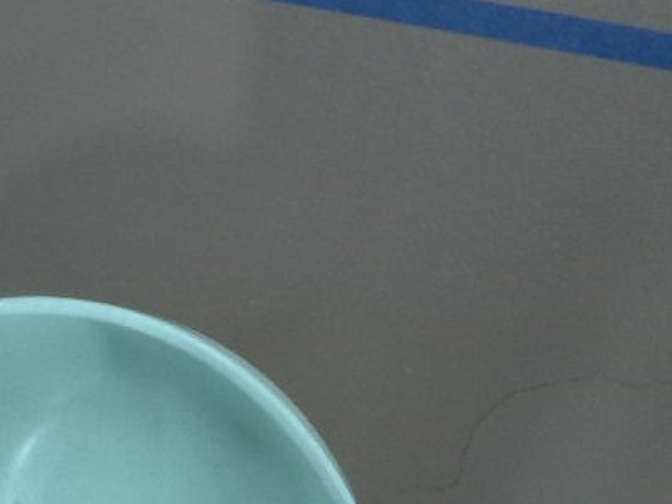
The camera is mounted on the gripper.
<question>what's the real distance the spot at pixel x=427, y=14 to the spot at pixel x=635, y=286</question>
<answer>Around 10.1 cm, point to point.</answer>
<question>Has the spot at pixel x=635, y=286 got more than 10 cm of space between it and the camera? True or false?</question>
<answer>True.</answer>
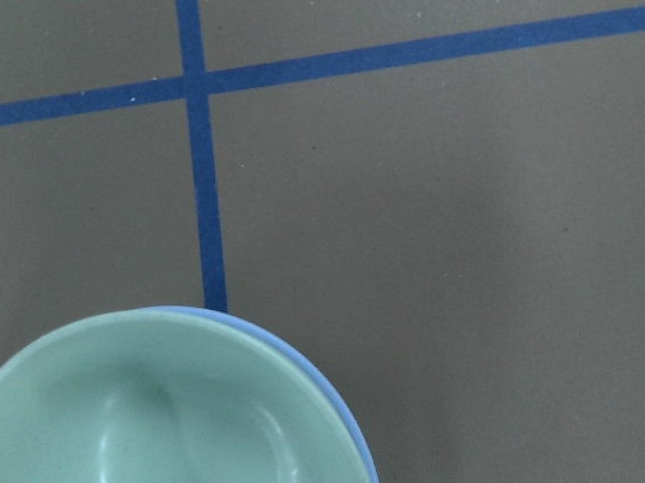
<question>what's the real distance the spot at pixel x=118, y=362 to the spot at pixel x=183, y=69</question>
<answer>Around 13.4 cm, point to point.</answer>
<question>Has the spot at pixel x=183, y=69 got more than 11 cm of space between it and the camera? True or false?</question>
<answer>True.</answer>
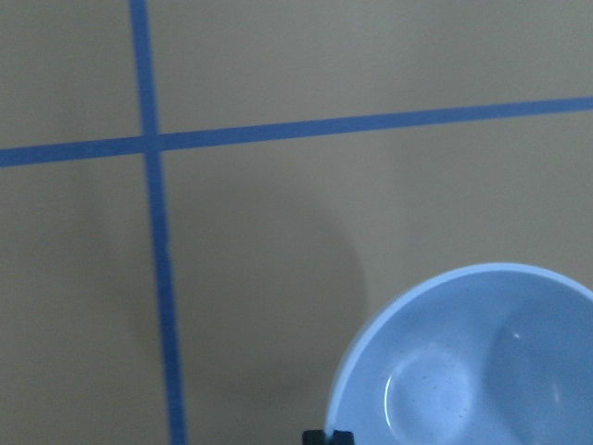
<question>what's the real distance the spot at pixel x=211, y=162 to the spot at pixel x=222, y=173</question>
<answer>Around 0.9 cm, point to point.</answer>
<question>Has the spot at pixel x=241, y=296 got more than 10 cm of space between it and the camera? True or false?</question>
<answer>True.</answer>
